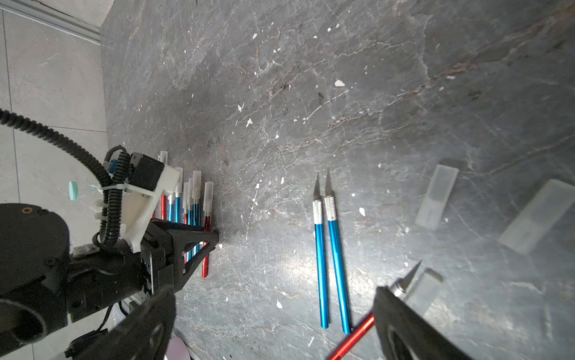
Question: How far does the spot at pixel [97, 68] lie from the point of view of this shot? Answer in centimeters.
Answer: 63.4

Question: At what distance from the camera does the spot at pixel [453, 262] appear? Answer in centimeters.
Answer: 13.8

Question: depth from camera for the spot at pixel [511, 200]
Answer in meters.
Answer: 0.121

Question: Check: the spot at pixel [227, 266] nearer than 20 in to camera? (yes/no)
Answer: yes

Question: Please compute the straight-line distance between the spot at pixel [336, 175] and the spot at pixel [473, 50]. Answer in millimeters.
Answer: 115

